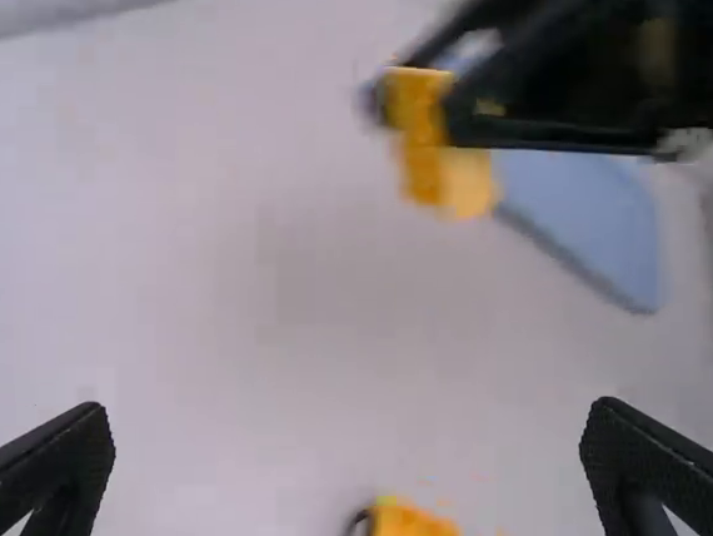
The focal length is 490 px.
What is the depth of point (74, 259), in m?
0.273
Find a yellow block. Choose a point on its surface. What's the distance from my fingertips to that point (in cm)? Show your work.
Where the fingertips would meet: at (349, 427), depth ≈ 9.5 cm
Yellow block: at (445, 177), depth ≈ 15.5 cm
Forward = object depth - fingertip depth = 15.5 - 9.5 = 6.0 cm
Right of the fingertips ≈ 3.1 cm
Down from the fingertips ≈ -5.8 cm
Distance = sqrt(forward^2 + right^2 + down^2) = sqrt(6.0^2 + 3.1^2 + (-5.8)^2) = 8.9 cm
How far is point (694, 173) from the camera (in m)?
0.748
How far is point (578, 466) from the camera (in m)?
0.330
